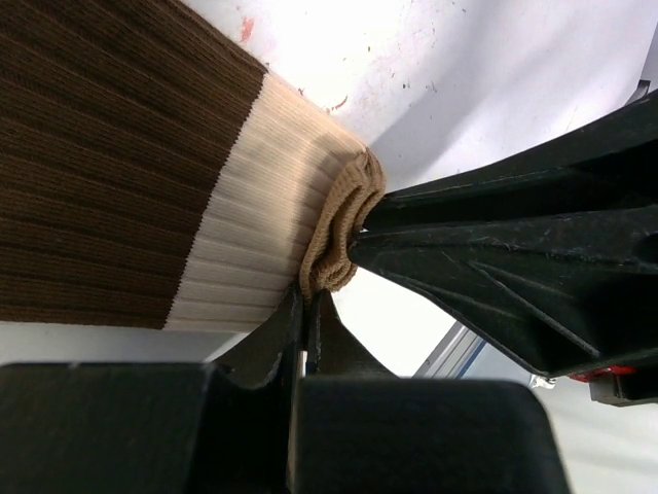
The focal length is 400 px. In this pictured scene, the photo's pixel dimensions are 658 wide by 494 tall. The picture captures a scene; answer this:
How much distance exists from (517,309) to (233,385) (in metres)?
0.115

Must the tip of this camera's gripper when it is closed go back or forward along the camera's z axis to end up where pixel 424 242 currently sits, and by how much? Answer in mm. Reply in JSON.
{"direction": "back", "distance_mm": 33}

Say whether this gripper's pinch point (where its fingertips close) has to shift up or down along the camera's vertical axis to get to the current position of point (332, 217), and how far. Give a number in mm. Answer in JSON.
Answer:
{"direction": "up", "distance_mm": 29}

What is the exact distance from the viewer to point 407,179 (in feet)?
0.616

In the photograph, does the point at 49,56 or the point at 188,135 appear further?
the point at 188,135

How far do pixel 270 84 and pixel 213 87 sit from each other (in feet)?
0.066

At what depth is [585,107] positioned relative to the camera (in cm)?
34.6

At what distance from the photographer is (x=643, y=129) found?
3.92 inches

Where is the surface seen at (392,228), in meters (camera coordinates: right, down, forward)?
(0.020, -0.006, 0.127)

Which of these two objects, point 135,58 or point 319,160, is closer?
point 135,58

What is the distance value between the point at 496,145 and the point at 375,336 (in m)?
0.136

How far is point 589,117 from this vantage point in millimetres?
370

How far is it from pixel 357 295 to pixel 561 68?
0.222m

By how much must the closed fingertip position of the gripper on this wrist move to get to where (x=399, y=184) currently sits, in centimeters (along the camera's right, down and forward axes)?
(3.9, -4.7, 3.5)

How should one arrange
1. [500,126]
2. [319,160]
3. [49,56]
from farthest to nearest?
[500,126] > [319,160] > [49,56]

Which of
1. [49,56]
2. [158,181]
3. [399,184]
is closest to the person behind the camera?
[49,56]

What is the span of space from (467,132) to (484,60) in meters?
0.035

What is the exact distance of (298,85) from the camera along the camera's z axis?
124mm

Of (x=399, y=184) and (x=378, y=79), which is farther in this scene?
(x=399, y=184)

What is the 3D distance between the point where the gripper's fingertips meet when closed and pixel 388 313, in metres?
0.086

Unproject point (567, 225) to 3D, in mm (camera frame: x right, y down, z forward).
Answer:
(60, -6, 99)

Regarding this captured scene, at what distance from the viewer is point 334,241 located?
0.140 meters

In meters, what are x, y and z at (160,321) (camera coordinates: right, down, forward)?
(-0.048, 0.021, 0.115)

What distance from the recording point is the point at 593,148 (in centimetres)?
10.5

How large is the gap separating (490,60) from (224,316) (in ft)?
0.588

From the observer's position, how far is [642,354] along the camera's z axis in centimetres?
10.4

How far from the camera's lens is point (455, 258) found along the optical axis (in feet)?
0.376
